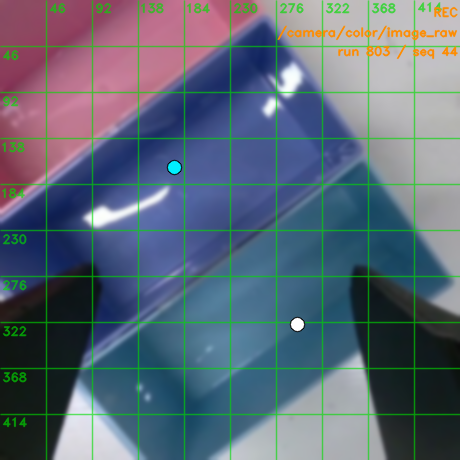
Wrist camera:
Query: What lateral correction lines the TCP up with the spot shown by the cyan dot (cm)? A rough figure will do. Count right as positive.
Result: -3
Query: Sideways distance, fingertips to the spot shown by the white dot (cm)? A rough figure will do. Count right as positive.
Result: 4
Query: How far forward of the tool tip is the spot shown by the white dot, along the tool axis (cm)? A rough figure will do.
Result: 4
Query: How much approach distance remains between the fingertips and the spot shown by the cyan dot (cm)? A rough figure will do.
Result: 11
